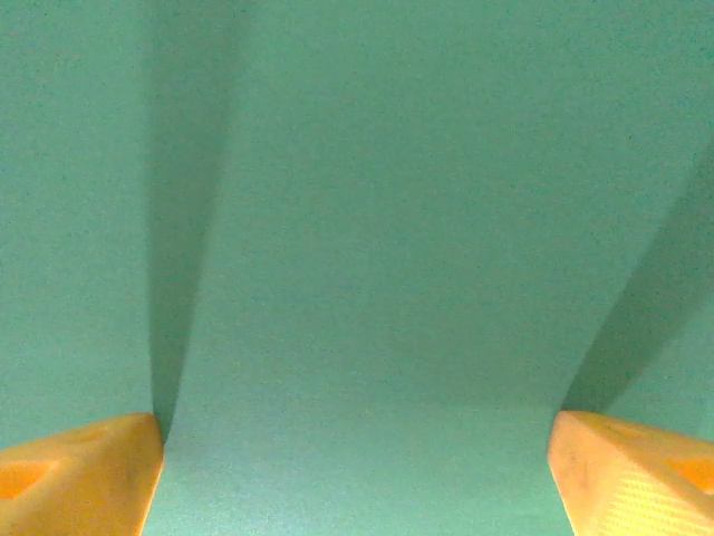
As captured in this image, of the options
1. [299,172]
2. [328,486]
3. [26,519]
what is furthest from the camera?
[328,486]

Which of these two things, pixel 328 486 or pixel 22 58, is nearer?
pixel 22 58

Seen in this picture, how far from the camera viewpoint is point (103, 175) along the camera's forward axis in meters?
0.079

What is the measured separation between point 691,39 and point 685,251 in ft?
0.119

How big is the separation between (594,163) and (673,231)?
0.067 ft

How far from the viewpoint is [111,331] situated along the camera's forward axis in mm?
89

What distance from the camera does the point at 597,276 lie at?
0.083 metres

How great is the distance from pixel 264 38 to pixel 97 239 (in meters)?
0.048

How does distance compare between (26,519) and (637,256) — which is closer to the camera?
(26,519)

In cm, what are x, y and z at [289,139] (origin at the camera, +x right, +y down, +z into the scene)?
(-1.1, -2.3, 7.6)

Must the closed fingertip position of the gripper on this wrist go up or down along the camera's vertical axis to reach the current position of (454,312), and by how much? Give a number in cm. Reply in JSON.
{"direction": "up", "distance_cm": 2.7}

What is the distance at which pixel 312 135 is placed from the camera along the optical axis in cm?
7.6

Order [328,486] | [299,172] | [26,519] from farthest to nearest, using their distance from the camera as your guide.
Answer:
[328,486]
[299,172]
[26,519]

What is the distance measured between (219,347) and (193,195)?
0.031 m

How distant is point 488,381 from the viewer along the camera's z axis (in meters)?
0.091

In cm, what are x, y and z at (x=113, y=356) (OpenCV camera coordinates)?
(-5.0, 1.8, 9.1)

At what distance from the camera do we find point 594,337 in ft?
0.285

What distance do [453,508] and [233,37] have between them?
108 millimetres

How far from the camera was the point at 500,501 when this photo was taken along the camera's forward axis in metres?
0.101

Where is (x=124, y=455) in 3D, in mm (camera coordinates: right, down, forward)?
(-41, 34, 79)

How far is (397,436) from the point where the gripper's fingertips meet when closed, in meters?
0.010

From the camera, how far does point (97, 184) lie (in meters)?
0.079

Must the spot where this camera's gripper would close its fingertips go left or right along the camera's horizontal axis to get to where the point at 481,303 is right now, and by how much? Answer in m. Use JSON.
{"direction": "right", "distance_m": 0.025}

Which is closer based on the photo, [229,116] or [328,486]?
[229,116]

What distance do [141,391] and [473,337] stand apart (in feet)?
0.233

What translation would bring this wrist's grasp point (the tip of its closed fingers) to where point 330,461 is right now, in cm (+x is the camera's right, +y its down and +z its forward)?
(-0.5, 0.8, 0.5)

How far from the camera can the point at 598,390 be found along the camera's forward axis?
0.297ft
